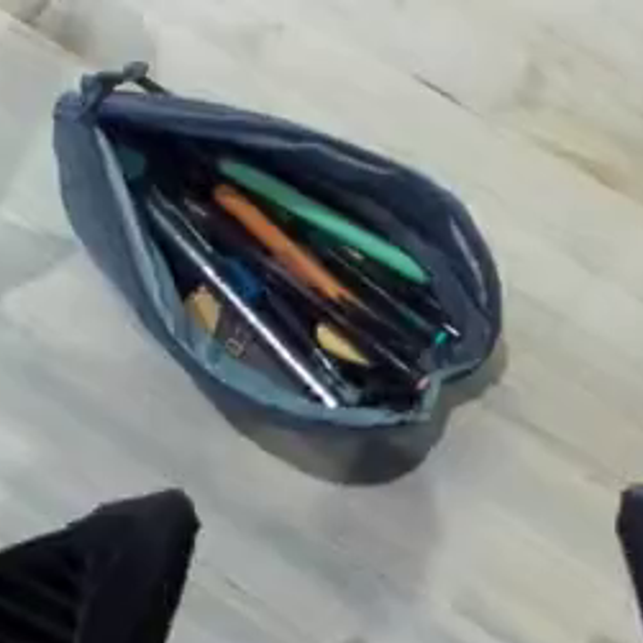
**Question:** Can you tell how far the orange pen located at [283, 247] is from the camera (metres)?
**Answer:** 0.437 m

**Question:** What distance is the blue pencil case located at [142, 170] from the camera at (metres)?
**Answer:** 0.437 m

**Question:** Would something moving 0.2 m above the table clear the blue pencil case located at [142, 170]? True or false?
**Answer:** true

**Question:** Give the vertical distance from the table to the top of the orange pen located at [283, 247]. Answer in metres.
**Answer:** 0.039 m

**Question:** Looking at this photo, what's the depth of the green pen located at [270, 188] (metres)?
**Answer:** 0.434 m

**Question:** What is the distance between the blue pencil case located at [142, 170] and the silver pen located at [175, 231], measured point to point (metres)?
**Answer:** 0.033 m

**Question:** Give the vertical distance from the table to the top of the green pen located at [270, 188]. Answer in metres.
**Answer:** 0.050 m

